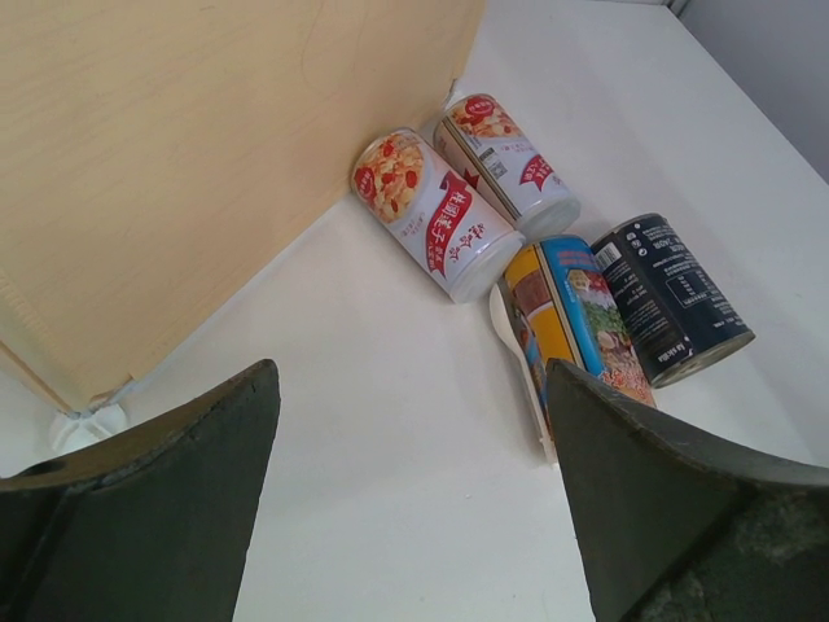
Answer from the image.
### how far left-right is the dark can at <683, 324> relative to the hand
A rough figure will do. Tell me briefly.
About 18 centimeters right, I think.

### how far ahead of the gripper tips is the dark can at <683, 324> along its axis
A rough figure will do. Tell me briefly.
Around 12 centimeters to go.

